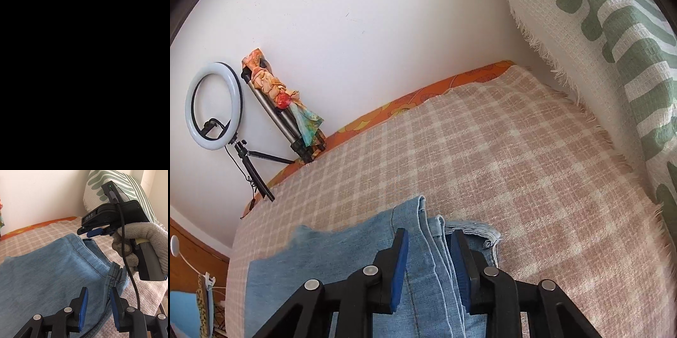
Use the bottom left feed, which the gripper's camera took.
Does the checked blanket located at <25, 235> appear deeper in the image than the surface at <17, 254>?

yes

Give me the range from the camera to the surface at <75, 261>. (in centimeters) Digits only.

23.8

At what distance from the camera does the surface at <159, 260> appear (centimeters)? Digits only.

11.9

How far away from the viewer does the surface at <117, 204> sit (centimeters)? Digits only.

13.8

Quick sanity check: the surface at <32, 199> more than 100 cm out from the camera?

no

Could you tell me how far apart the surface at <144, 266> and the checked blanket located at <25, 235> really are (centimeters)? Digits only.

47.2

